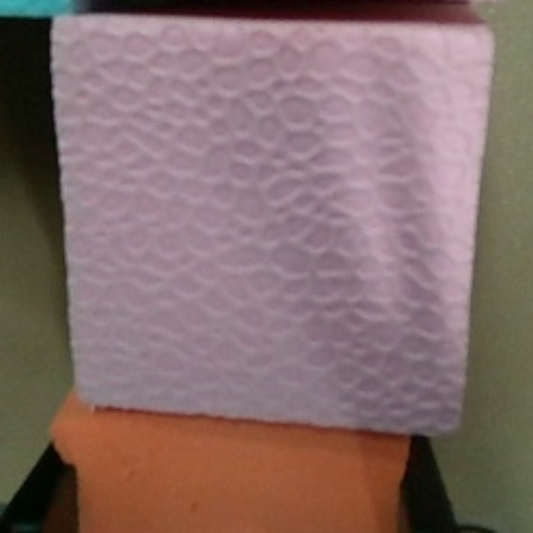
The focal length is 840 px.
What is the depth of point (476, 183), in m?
0.11
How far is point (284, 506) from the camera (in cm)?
13.8
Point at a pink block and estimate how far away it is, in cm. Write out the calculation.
Position in the image: (274, 168)
Endpoints: (265, 419), (273, 7)
Apparent span = √((273 - 265)² + (419 - 7)²) = 412 px
True span ≈ 6.0 cm
Depth = focal length × true span / apparent span = 840 × 6.0 / 412 = 12.2 cm
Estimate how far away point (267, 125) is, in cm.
11.2
